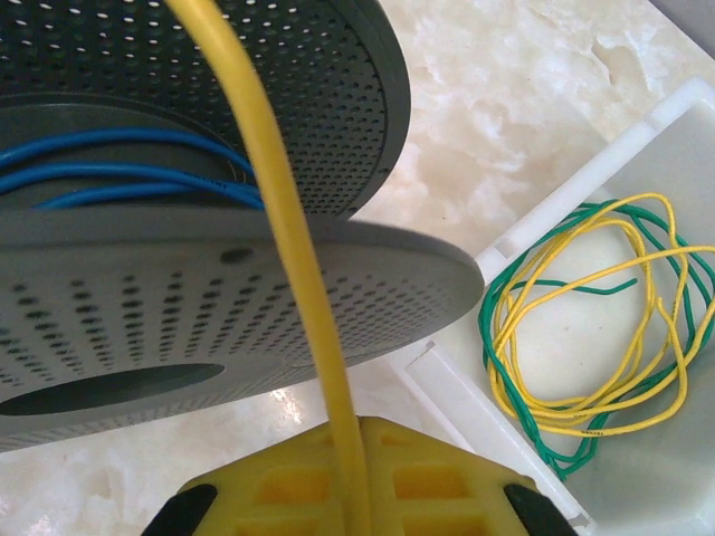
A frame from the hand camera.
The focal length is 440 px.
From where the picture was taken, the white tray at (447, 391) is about 18.9 cm away.
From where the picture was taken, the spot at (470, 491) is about 6.3 cm away.
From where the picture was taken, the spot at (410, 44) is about 27.7 cm away.
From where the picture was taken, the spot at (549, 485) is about 17.9 cm away.
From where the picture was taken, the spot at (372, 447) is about 7.3 cm away.
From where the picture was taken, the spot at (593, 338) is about 23.5 cm away.
